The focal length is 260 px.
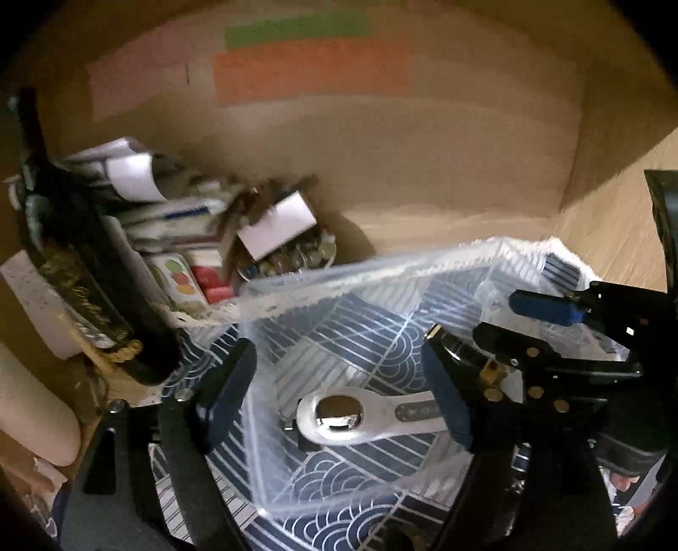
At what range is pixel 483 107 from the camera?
23.2cm

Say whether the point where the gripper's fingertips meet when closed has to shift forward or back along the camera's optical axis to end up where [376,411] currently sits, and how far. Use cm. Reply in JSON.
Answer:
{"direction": "forward", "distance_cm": 2.0}

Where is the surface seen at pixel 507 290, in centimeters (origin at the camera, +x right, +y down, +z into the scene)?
(18.4, 1.8, 24.1)

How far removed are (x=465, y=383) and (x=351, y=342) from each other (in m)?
0.161

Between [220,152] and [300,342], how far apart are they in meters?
0.218

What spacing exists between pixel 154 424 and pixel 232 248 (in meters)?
0.190

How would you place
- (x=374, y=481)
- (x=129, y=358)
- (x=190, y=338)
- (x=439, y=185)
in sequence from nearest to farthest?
1. (x=374, y=481)
2. (x=129, y=358)
3. (x=190, y=338)
4. (x=439, y=185)

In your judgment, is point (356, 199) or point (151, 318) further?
point (356, 199)

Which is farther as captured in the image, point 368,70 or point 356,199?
point 356,199

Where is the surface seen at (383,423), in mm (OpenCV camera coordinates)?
(29, 97, 148)

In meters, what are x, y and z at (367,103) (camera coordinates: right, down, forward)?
(0.030, -0.179, 0.230)

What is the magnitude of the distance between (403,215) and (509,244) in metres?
0.144

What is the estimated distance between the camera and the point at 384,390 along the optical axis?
195mm

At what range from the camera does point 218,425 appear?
7.0 centimetres

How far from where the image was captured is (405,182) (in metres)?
0.295

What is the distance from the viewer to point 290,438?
16.4cm

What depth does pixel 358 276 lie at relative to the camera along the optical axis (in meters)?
0.255

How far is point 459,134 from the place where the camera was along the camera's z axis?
0.257 m

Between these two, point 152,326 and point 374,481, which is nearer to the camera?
point 374,481

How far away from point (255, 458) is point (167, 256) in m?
0.172

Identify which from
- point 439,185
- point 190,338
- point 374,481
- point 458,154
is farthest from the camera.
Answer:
point 439,185

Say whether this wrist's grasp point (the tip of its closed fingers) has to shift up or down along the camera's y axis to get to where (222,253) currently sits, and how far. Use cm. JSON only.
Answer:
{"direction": "up", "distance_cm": 5.3}

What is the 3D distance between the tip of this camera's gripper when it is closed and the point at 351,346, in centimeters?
10.4

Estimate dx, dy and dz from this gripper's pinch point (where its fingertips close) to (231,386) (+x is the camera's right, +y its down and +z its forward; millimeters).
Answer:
(-39, 7, -46)

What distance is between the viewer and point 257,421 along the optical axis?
0.119 metres

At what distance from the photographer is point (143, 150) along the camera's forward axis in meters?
0.134

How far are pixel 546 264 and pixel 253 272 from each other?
1.244 ft
